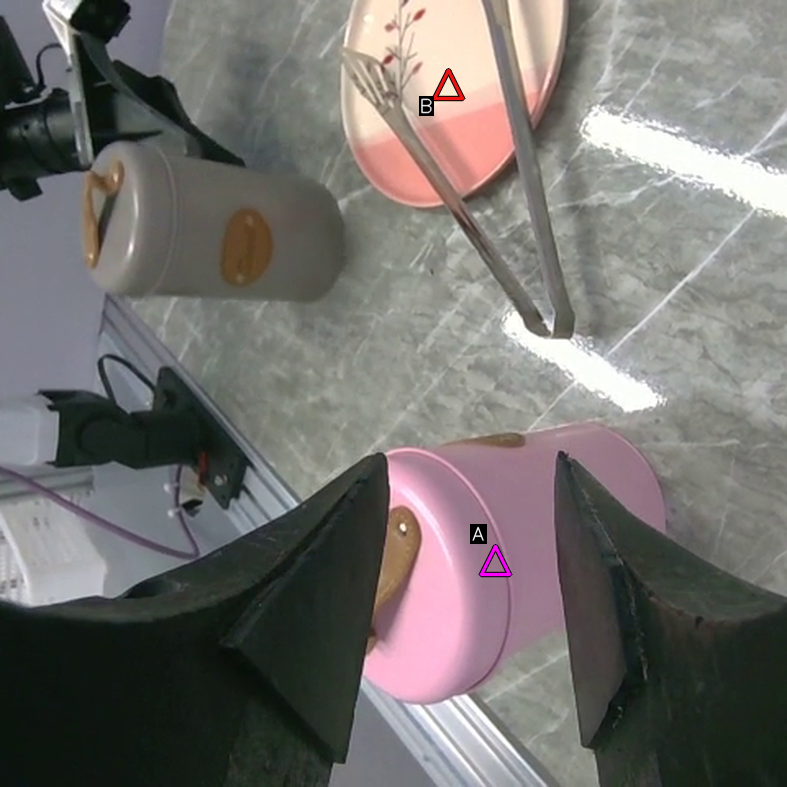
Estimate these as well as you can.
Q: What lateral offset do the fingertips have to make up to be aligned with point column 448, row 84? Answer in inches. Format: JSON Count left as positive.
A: {"left_in": 1.1}
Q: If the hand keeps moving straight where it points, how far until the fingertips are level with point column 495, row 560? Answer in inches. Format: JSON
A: {"estimate_in": 1.1}
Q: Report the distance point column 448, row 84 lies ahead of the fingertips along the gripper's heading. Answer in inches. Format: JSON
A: {"estimate_in": 14.2}
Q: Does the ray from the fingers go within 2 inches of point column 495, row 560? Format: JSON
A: {"estimate": false}
